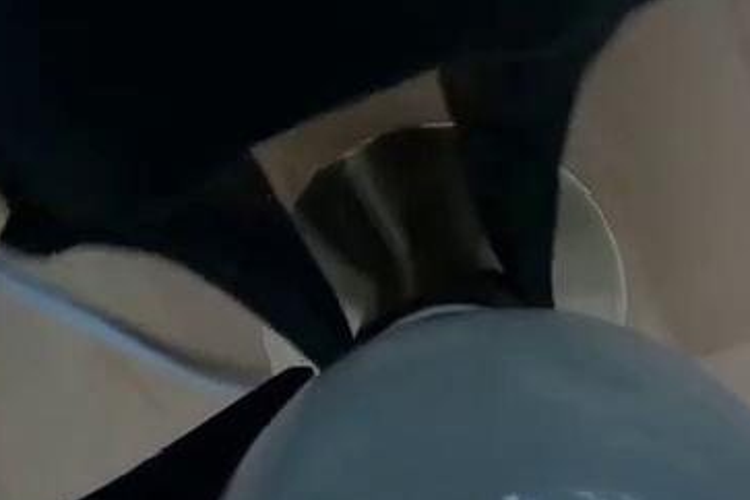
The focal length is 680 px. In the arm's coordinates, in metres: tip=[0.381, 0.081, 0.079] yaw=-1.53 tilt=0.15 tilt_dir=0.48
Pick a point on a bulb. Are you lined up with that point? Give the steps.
Bulb: pixel (517, 476)
Going straight down, the gripper lands at: (471, 387)
Error right in the image ≈ 0.003 m
Error up in the image ≈ 0.013 m (measured parallel to the ground, though from here the point appears below the landing spot)
Image right, in the arm's axes = (cos(yaw), sin(yaw)) = (cos(-1.53), sin(-1.53)) = (0.041, -0.999)
Image up, in the arm's axes = (-sin(yaw), cos(yaw)) = (0.999, 0.041)
Move = error right × image right + error up × image up = 0.003 × (0.041, -0.999) + 0.013 × (0.999, 0.041) = (0.013, -0.002) m
New position = tip + move = (0.381, 0.081) + (0.013, -0.002) = (0.394, 0.079) m
Length of the move = √(0.013² + (-0.002)²) = 0.013 m
Lined up (within 0.02 m)? 0.013 < 0.02, so yes
